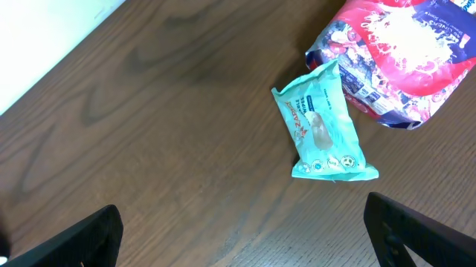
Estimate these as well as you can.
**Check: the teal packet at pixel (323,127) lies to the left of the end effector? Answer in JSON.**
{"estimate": false}

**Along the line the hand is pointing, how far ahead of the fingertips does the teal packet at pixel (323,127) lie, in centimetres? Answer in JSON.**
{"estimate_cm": 15.3}

